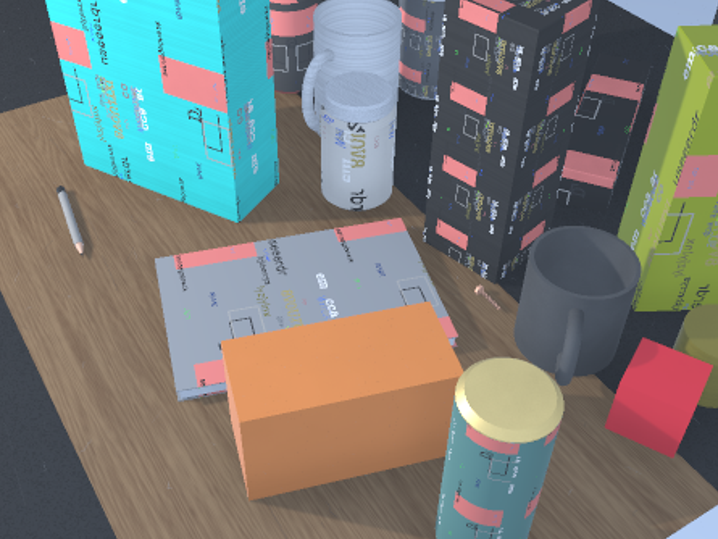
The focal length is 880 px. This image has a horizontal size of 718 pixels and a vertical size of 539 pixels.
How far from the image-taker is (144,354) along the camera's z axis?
62.3 cm

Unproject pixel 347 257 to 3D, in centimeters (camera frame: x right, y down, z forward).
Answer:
(-0.9, -0.9, 68.6)

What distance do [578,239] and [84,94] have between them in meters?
0.412

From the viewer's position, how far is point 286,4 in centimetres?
80.6

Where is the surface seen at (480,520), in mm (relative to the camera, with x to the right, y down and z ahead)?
(64, 132, 466)

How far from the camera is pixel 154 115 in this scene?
69.8cm

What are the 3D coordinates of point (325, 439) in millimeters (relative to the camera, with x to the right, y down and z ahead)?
(-20, 100, 517)

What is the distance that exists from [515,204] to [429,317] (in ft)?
0.445

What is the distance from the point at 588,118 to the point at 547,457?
43.0cm

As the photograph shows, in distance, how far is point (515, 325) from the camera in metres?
0.640

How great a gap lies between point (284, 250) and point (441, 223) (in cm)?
12.4

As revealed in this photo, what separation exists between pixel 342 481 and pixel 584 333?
0.186m

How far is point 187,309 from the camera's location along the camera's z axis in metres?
0.641

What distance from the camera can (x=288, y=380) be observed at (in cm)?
50.8

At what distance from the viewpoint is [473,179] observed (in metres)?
0.641

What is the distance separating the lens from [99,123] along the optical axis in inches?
29.08

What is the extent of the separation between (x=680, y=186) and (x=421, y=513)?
270 mm

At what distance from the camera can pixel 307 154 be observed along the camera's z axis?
80.3 centimetres
